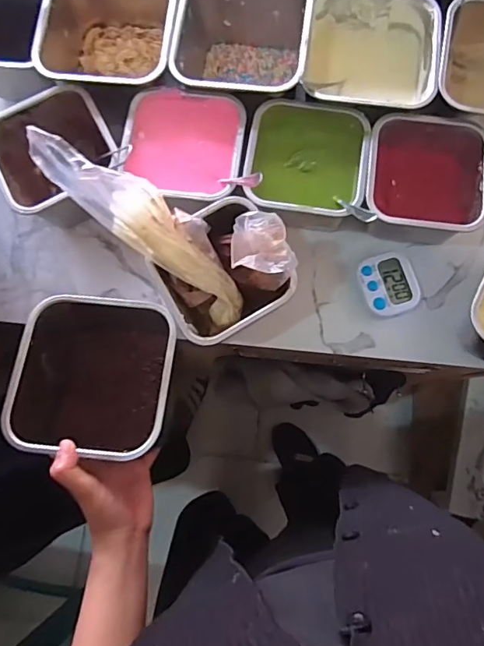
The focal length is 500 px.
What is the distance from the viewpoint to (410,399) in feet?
4.350

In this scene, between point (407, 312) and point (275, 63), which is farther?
point (275, 63)

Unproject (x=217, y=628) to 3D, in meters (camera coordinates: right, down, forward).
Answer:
(-0.011, 0.149, 0.268)

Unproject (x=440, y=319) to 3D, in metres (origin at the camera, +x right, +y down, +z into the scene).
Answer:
(0.215, -0.007, 0.531)

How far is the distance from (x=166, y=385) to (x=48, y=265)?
9.15 inches

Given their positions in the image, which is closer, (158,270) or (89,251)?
(158,270)

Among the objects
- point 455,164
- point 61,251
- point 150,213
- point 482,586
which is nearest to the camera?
point 482,586

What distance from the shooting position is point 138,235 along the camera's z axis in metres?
0.457

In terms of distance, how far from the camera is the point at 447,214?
1.711 feet

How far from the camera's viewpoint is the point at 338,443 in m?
1.351

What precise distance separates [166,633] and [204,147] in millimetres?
402

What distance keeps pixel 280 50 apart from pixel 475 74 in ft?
0.785

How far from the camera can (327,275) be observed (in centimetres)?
55.9

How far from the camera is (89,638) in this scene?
0.421 m

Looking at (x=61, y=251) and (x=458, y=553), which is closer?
(x=458, y=553)

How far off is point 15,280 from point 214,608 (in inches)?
17.02

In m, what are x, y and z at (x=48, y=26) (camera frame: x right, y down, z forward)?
(-0.206, -0.320, 0.517)

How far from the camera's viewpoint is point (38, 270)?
0.581 meters

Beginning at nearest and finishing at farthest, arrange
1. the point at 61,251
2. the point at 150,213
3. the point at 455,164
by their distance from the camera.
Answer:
the point at 150,213
the point at 455,164
the point at 61,251

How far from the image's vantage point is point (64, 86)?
1.691ft

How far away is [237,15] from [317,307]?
13.73 inches

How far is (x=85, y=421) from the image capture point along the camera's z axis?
0.518m

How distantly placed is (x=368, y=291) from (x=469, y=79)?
0.301m
